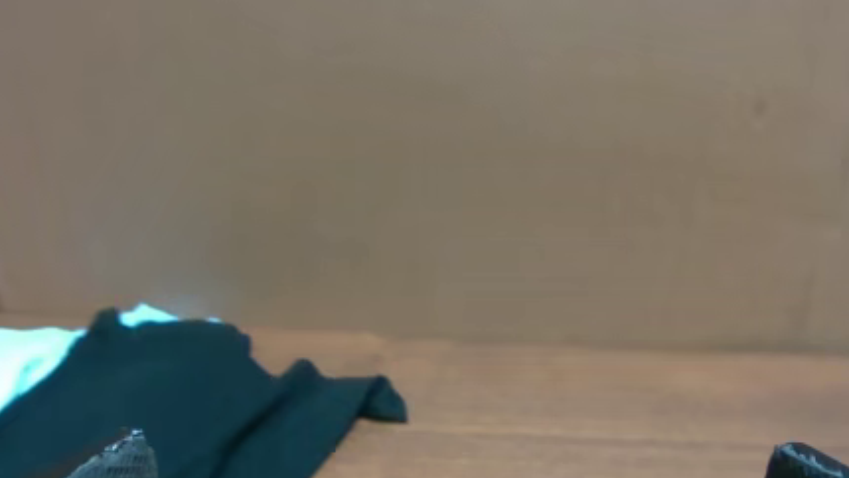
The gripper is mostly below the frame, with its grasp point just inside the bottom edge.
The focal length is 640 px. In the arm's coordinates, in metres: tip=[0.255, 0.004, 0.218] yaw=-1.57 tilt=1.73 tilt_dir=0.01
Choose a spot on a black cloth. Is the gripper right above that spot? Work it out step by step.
Black cloth: pixel (245, 427)
Going straight down, the gripper lands: below the image
Offset right in the image ≈ -0.137 m
Offset up in the image ≈ 0.307 m
Image right, in the arm's axes = (cos(yaw), sin(yaw)) = (cos(-1.57), sin(-1.57)) = (0.001, -1.000)
Image up, in the arm's axes = (-sin(yaw), cos(yaw)) = (1.000, 0.001)
Move = offset right × image right + offset up × image up = -0.137 × (0.001, -1.000) + 0.307 × (1.000, 0.001) = (0.307, 0.137) m
New position = tip + move = (0.255, 0.004) + (0.307, 0.137) = (0.562, 0.141) m
Distance to move = √(0.307² + 0.137²) = 0.336 m
Lined up (within 0.02 m)? 0.336 ≥ 0.02, so no
